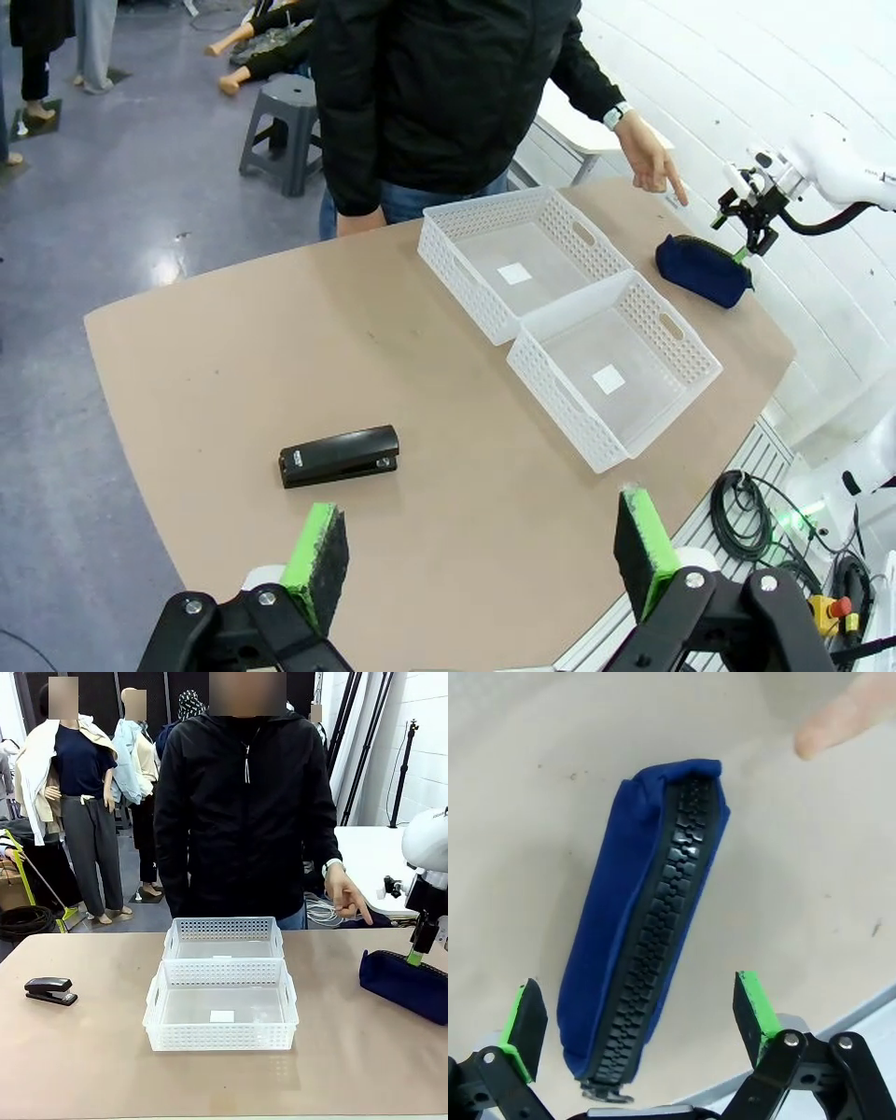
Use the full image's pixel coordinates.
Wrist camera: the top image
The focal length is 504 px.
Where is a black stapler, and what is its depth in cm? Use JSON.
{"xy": [339, 457], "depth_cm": 46.4}
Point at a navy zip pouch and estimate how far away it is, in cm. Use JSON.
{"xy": [703, 271], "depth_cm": 88.8}
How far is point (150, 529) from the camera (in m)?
1.087
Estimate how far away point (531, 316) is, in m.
0.625
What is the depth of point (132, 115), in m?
2.003
